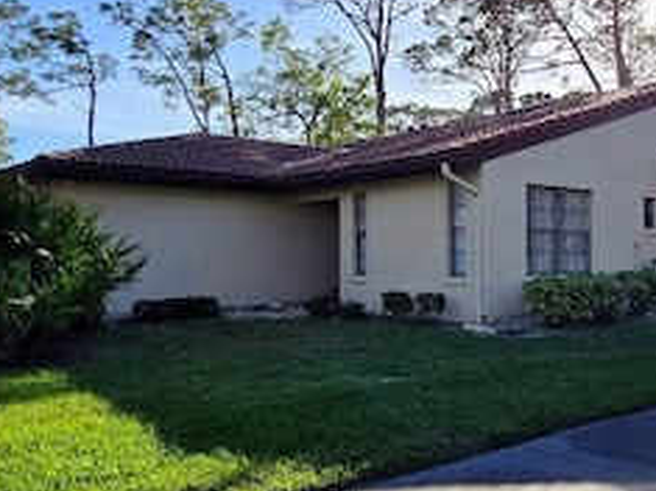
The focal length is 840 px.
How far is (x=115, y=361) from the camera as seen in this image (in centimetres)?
1045

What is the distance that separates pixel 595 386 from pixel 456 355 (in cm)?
249

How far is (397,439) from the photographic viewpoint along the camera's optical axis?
596 cm

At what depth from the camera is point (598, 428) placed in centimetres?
626

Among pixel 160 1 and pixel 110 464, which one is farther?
pixel 160 1

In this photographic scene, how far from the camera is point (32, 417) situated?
741 centimetres

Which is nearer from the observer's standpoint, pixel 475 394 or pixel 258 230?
pixel 475 394

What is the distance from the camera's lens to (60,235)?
1087 cm

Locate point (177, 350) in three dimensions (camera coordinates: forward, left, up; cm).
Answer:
(1133, 176, -131)

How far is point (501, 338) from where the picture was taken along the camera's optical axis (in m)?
11.4

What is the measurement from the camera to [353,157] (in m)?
17.5

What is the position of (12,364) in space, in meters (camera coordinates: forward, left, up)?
(10.29, 3.26, -1.28)

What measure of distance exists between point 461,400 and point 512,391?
1.80 feet

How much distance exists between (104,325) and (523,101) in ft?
74.1

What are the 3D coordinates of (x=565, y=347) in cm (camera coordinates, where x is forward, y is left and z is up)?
(1024, -298, -130)

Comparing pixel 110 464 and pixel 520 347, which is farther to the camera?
pixel 520 347

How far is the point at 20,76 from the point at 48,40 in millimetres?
1854

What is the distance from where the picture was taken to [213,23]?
120 ft

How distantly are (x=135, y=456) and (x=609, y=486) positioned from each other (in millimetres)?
3054

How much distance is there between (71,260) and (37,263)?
1.10 ft

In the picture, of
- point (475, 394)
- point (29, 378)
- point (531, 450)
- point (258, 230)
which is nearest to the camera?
point (531, 450)

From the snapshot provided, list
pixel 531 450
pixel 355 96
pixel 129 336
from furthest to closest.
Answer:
pixel 355 96
pixel 129 336
pixel 531 450

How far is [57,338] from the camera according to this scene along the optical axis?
11714 millimetres
